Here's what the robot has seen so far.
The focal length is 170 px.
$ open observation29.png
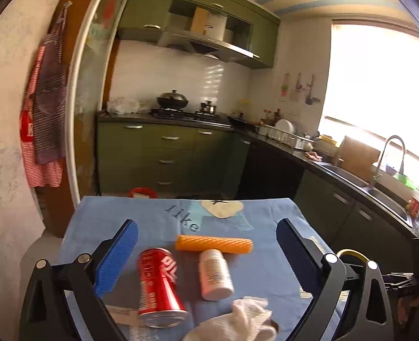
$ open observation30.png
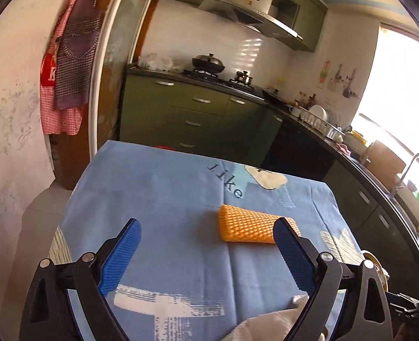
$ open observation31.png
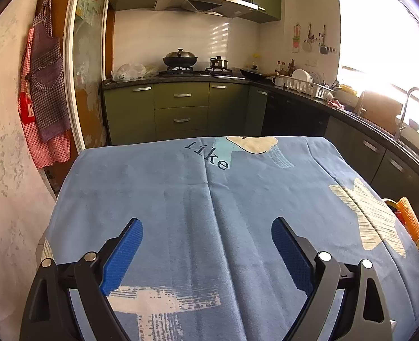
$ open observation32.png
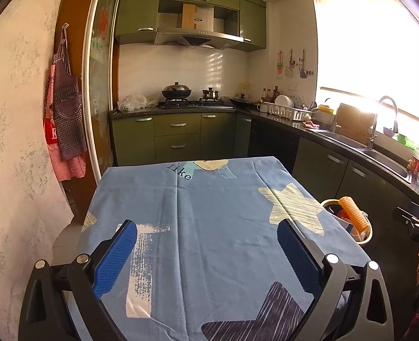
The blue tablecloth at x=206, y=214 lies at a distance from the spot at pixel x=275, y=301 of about 0.24m.
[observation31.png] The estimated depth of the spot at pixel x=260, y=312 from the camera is 0.11m.
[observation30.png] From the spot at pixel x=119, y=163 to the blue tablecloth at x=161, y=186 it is 0.09m.
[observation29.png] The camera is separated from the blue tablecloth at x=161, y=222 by 0.35m.
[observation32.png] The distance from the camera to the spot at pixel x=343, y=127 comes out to 1.09m.
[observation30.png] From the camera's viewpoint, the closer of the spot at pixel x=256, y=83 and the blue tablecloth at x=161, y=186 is the blue tablecloth at x=161, y=186.
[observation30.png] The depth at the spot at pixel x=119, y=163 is 0.27m.
